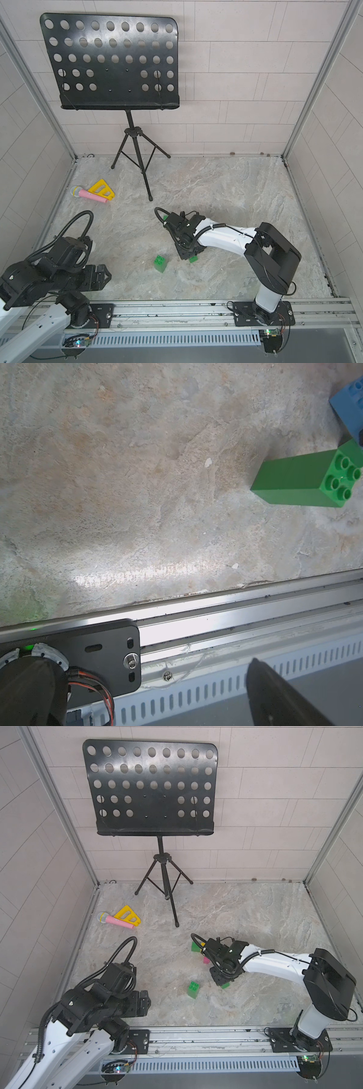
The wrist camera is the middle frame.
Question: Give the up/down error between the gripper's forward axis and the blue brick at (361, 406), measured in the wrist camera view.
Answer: 9.4 cm up

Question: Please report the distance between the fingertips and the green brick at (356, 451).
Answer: ~31.8 cm

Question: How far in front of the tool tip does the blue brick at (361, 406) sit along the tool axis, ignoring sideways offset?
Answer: ~21.3 cm

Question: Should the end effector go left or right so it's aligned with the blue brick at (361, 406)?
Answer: right

